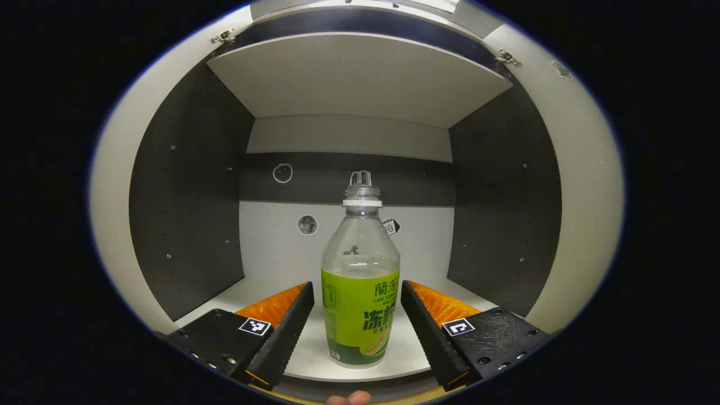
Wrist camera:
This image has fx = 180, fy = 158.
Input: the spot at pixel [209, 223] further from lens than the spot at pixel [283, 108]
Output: no
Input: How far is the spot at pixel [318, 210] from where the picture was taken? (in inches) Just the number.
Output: 13
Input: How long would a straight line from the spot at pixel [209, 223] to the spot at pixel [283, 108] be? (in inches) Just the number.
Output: 11
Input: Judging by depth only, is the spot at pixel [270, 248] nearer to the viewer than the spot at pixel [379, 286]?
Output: no
